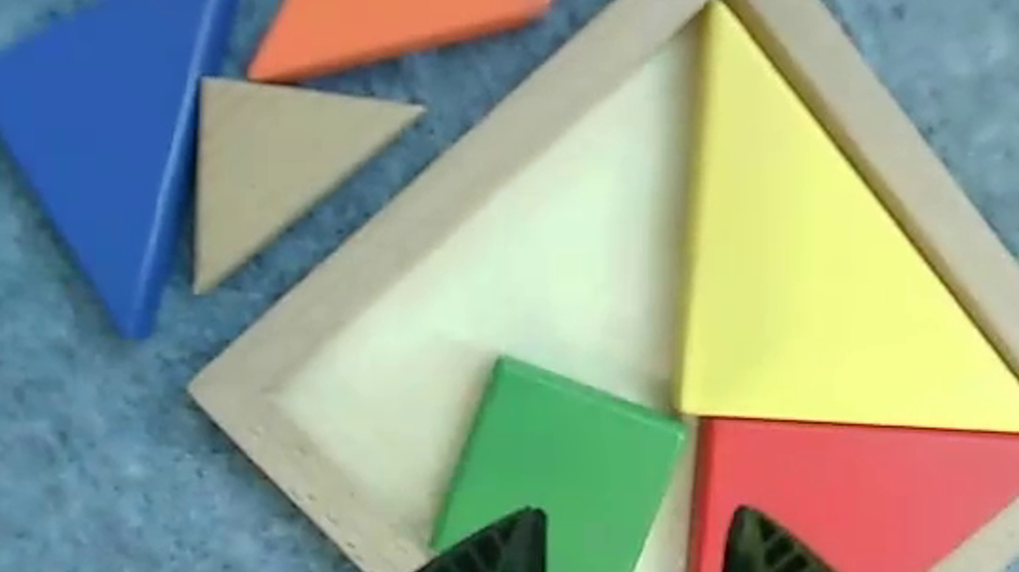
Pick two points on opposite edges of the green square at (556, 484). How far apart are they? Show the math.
Actual size ≈ 3.5 cm
Endpoints: (463, 450), (654, 520)
Apparent size = sqrt((654 - 463)^2 + (520 - 450)^2) = 203 px
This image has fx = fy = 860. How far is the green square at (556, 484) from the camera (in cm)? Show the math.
Distance from the camera = focal length * actual size / apparent size = 860 * 3.5 / 203 = 14.8 cm
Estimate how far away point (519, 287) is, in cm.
14.6
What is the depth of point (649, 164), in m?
0.146
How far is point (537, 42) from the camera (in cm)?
14.4
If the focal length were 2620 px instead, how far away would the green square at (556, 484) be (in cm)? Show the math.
Distance from the camera = focal length * actual size / apparent size = 2620 * 3.5 / 203 = 45.2 cm
